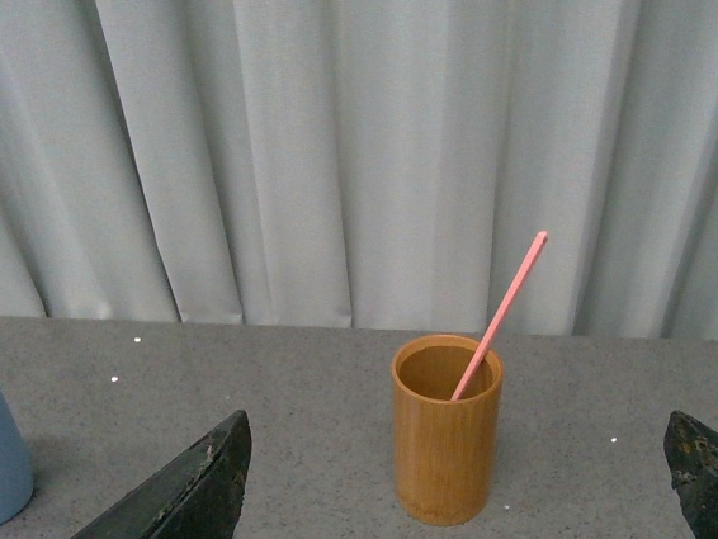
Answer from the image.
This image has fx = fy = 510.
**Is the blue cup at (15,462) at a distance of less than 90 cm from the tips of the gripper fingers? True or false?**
True.

